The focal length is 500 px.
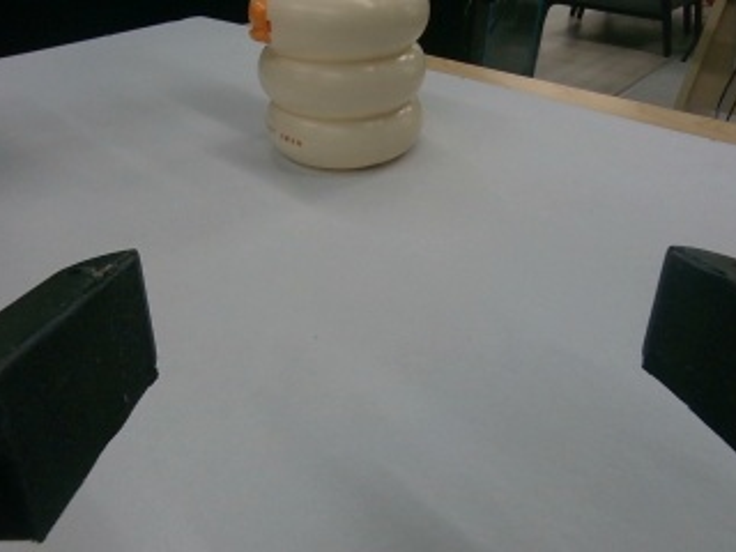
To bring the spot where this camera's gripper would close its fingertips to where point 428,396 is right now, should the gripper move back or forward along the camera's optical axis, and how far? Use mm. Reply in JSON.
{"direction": "forward", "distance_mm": 65}

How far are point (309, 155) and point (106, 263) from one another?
230 millimetres

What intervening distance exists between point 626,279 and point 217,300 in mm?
183

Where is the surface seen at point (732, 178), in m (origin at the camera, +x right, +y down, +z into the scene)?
(0.219, -0.059, 0.300)

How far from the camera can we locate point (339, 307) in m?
0.216

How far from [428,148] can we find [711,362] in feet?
0.906

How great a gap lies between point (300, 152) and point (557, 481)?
0.739 ft

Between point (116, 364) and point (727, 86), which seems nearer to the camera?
point (116, 364)

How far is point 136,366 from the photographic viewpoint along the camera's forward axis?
85 mm

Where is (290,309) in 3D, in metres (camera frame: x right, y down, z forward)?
(-0.033, 0.014, 0.214)

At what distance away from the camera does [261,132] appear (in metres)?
0.360

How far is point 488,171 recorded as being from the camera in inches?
12.17

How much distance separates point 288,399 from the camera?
7.01 inches

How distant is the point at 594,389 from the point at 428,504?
75mm

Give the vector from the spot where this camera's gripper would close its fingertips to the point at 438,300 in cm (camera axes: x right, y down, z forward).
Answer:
(2.3, 0.4, 10.5)

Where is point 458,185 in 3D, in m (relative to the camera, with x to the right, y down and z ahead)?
(0.054, -0.054, 0.296)

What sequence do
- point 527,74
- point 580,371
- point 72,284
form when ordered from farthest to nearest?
point 527,74, point 580,371, point 72,284

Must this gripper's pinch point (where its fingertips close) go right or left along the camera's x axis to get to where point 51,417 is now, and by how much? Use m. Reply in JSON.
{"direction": "left", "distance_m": 0.049}

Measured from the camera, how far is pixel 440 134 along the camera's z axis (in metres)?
0.353

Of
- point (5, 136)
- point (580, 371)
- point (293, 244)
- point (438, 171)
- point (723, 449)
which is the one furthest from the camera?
point (5, 136)

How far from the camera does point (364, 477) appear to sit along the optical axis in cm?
15.5

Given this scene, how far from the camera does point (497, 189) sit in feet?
0.959

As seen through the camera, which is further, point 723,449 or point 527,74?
point 527,74

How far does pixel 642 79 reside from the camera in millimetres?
2563

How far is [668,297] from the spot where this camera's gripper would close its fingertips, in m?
0.051

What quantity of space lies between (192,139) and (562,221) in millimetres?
253

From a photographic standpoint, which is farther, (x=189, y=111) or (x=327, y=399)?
(x=189, y=111)
